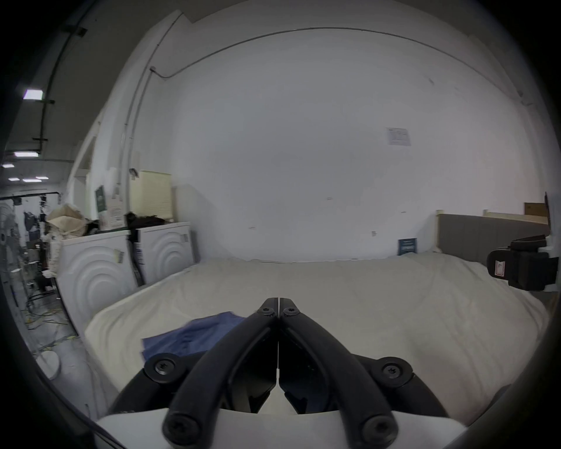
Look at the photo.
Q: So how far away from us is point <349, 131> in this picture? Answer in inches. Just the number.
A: 44.6
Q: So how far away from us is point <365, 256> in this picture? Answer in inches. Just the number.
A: 46.8
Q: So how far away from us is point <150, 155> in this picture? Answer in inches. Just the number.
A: 64.4
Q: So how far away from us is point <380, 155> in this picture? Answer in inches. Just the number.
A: 43.1
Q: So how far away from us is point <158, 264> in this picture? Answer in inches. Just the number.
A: 39.2
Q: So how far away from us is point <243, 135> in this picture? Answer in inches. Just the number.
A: 52.5
